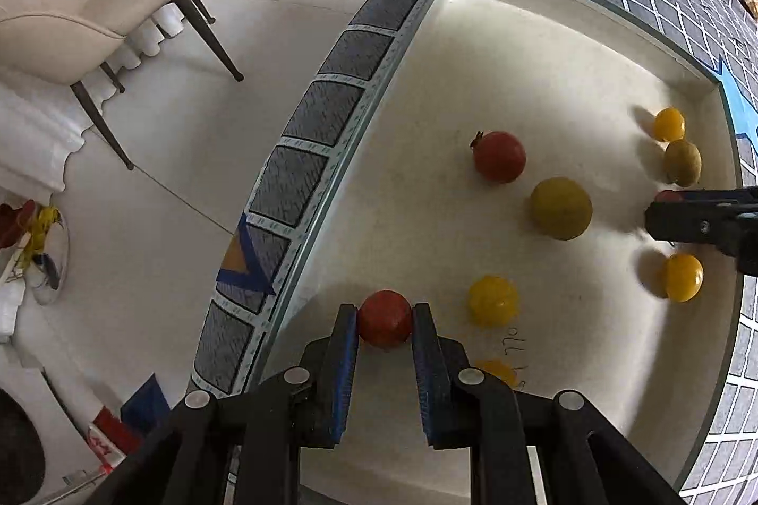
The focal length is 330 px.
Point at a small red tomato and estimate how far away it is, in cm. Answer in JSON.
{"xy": [385, 318], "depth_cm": 10.9}
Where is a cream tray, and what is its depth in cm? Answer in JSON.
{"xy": [541, 26], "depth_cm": 16.0}
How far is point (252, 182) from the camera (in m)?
0.729
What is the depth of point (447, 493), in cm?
10.6
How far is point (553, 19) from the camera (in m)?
0.161
